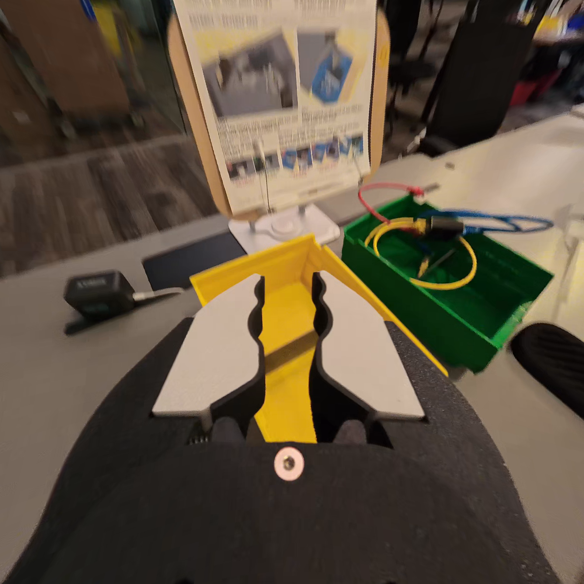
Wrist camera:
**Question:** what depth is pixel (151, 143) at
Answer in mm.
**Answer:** About 2295 millimetres from the camera.

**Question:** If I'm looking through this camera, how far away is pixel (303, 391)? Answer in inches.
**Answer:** I'd estimate 14 inches.

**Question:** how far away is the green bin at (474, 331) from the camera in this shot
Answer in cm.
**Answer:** About 33 centimetres.

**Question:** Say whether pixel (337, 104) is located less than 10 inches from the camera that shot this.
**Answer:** nope

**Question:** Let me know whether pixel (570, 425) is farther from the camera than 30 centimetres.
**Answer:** yep

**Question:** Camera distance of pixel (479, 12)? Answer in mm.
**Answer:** I'd estimate 2115 millimetres.

